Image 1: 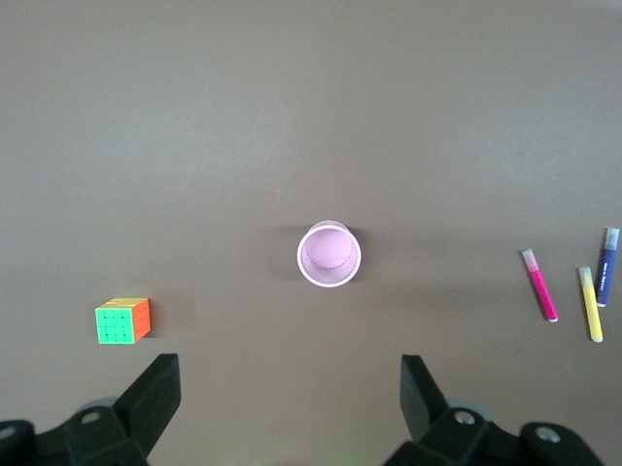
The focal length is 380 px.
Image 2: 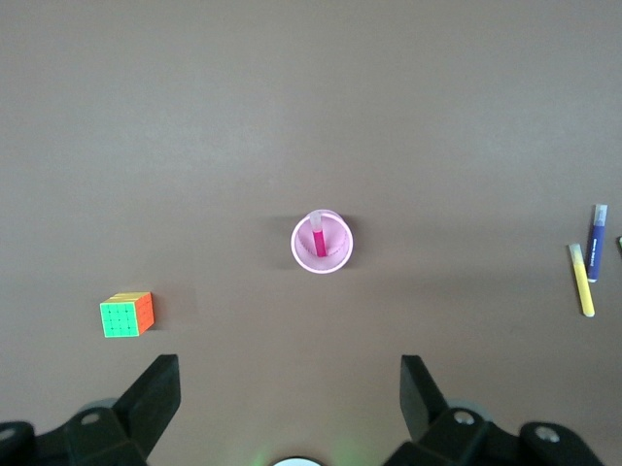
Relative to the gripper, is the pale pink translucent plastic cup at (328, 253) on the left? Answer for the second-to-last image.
Nope.
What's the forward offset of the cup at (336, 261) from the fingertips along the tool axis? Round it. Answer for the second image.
Roughly 0.42 m.
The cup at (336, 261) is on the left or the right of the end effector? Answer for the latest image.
Right.
